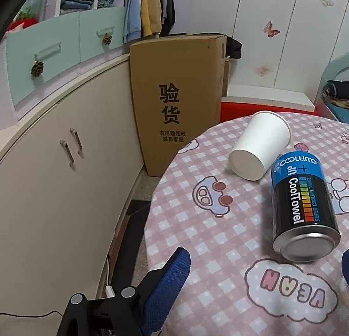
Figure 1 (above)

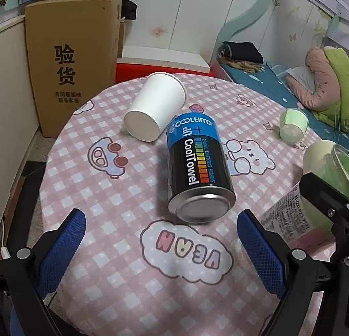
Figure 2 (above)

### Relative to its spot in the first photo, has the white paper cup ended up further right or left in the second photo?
left

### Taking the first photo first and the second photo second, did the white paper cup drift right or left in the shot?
left

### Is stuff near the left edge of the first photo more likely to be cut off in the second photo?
yes

